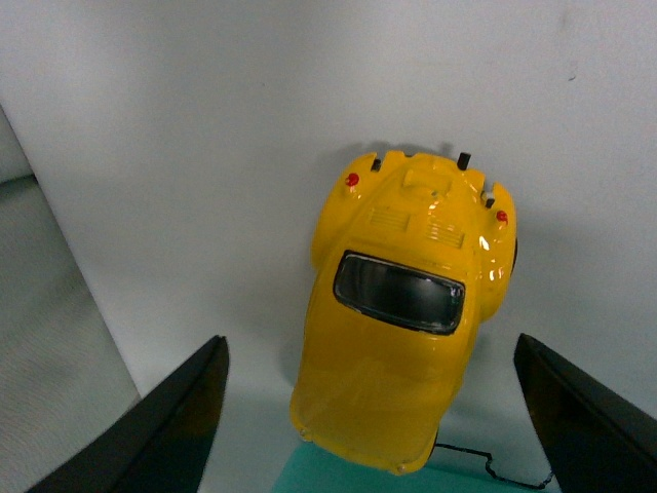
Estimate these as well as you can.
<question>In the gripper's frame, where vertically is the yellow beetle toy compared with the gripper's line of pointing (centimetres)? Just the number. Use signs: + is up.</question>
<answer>1.5</answer>
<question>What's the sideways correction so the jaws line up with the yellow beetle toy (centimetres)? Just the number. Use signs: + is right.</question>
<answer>0.6</answer>
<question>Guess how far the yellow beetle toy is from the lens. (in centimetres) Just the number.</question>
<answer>8.4</answer>
